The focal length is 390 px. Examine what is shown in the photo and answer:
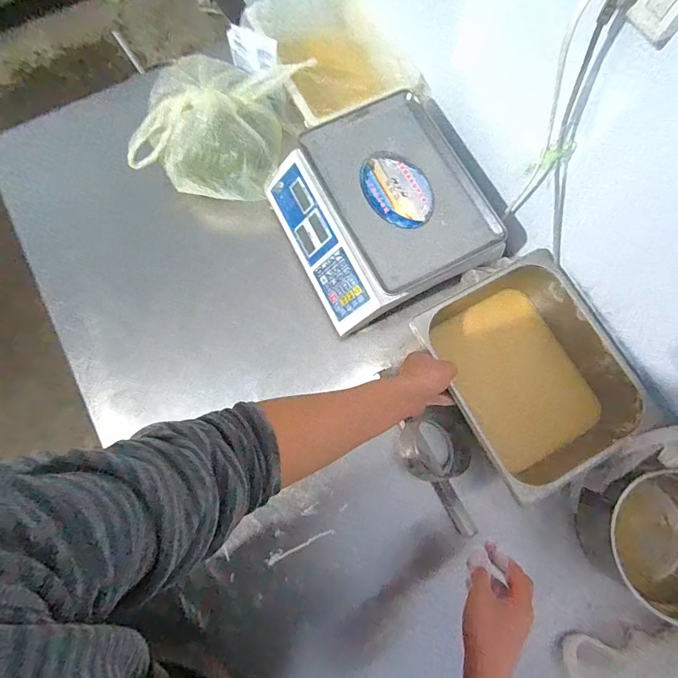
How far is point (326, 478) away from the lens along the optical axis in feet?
2.176

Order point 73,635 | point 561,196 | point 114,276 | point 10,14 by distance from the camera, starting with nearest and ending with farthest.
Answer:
point 73,635 < point 561,196 < point 114,276 < point 10,14

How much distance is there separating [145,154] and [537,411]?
2.772 ft

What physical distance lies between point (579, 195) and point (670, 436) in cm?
37.7

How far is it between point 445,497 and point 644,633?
0.323m

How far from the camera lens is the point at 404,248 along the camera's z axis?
646 mm

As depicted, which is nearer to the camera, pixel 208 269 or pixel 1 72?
pixel 208 269

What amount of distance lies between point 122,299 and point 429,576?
782mm

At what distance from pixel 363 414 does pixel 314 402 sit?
0.066 m

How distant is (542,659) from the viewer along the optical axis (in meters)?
0.615

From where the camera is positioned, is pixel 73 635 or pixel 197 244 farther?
pixel 197 244

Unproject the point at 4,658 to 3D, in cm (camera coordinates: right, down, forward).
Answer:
(-12.5, 12.0, 14.6)

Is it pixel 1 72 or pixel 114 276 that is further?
pixel 1 72

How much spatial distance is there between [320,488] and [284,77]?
0.720m

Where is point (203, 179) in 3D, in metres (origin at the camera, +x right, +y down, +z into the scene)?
(-0.247, -0.290, 0.712)

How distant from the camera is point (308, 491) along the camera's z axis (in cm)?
65.9

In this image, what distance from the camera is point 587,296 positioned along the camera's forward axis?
25.15 inches

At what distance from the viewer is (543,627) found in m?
0.625

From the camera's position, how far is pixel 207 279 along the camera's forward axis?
2.501 ft

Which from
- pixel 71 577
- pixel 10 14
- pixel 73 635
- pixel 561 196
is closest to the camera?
pixel 73 635

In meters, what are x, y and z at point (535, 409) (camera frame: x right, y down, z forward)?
(0.343, 0.123, 0.685)

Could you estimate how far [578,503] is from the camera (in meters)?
0.635

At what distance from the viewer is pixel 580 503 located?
634 millimetres
